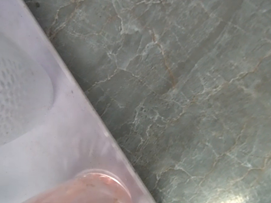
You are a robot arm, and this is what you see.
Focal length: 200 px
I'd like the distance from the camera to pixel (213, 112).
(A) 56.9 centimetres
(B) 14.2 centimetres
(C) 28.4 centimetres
B
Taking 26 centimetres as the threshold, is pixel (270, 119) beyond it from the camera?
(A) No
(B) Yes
A
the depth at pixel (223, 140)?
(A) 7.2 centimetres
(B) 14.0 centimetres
B
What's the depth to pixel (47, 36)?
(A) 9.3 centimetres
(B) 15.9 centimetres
B
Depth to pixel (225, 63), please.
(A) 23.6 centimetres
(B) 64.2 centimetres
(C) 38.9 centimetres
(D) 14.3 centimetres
D
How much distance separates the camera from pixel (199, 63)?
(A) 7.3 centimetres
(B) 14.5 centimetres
B
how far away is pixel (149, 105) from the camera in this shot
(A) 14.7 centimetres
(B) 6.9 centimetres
A
